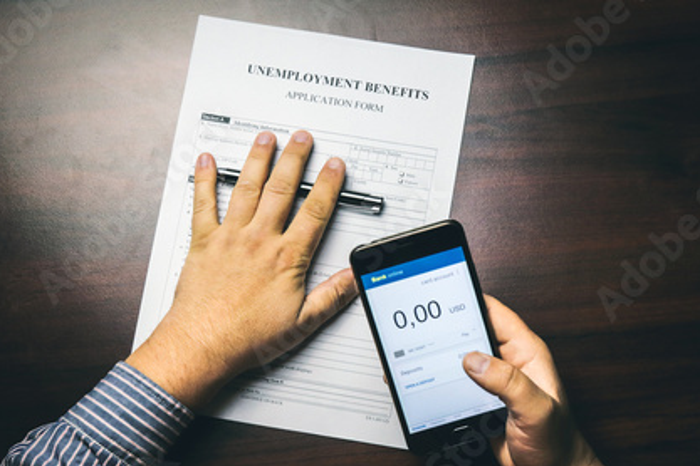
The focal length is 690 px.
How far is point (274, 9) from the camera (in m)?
0.509
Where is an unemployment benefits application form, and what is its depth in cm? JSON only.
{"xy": [380, 161], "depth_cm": 49.6}
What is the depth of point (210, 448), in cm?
48.9
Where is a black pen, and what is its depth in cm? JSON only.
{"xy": [308, 186], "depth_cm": 49.4}
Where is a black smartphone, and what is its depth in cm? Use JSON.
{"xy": [428, 331], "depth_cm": 46.2}
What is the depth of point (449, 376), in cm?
46.5
